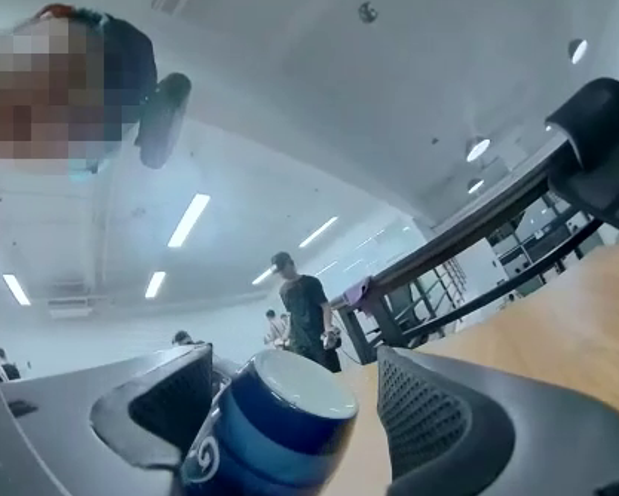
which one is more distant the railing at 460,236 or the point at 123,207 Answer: The point at 123,207
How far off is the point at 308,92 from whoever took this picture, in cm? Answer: 253.9cm
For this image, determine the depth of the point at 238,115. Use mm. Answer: 1213mm
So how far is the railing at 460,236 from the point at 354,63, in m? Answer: 2.884m
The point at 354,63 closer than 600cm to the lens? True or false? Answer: True
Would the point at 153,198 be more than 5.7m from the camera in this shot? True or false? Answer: False
